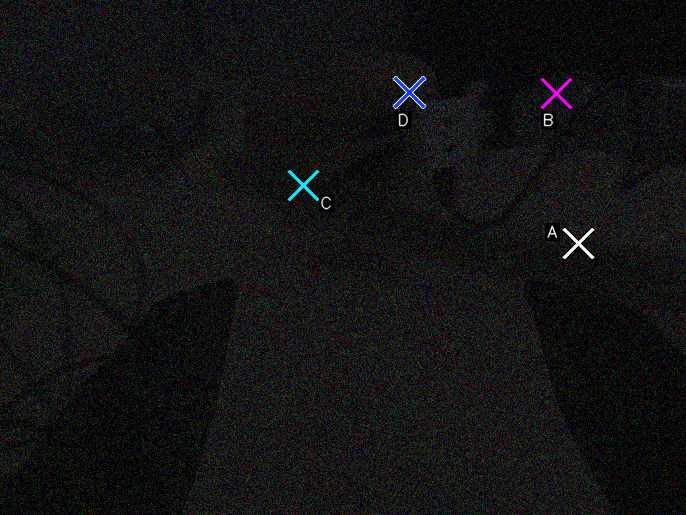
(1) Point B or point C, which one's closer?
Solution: point B
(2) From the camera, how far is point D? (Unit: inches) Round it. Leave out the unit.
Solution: 16
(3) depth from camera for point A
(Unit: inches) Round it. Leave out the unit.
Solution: 15
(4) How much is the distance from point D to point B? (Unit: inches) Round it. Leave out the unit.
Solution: 6
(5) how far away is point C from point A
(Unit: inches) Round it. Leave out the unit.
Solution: 11
